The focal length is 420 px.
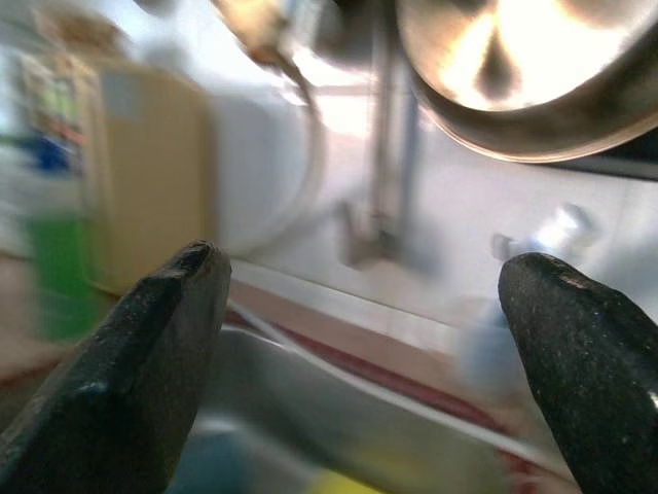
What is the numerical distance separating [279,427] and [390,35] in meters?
0.452

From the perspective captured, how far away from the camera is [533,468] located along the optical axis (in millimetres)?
298

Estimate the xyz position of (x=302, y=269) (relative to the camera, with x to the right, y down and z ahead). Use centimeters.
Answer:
(-3.7, 4.0, 55.3)

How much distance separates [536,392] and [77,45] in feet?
2.279

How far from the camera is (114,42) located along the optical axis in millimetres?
604

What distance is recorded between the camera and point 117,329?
0.062m

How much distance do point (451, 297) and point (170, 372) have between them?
15.91 inches

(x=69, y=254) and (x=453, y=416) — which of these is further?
(x=69, y=254)

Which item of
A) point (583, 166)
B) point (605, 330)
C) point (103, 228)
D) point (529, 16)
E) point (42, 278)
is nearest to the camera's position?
point (605, 330)

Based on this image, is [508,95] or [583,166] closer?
[508,95]

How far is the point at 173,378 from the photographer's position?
0.068 metres

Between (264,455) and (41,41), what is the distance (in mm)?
640

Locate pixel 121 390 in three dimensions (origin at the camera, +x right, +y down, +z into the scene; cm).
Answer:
(-2.8, 2.0, 5.4)

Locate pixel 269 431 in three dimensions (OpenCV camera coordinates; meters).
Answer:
(-0.074, 0.235, 0.499)

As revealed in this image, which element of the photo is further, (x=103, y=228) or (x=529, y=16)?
(x=103, y=228)

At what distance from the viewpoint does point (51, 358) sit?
41.0 cm

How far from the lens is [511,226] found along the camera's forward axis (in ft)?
1.282

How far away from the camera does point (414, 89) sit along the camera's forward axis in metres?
0.417

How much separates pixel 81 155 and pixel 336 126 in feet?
0.991

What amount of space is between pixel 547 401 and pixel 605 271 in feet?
1.095

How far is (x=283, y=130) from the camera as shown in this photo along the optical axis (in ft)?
1.743

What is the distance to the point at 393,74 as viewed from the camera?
420 millimetres

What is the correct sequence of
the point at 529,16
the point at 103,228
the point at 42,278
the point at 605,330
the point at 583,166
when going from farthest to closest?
the point at 103,228 → the point at 42,278 → the point at 583,166 → the point at 529,16 → the point at 605,330
